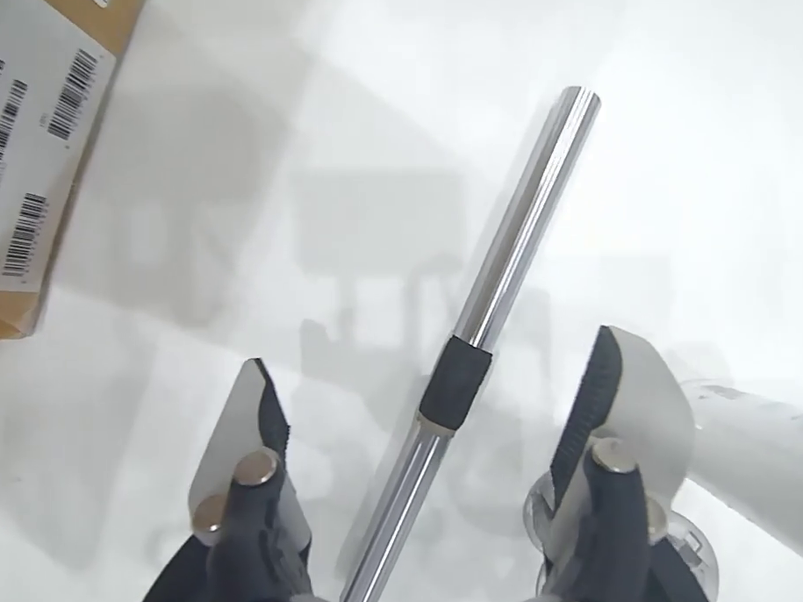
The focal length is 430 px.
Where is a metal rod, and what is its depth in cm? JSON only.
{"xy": [515, 216], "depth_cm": 16.5}
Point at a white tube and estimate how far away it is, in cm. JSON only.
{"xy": [774, 440], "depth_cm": 11.9}
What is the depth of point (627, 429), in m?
0.087
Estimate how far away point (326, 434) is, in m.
0.183
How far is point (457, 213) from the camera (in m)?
0.172
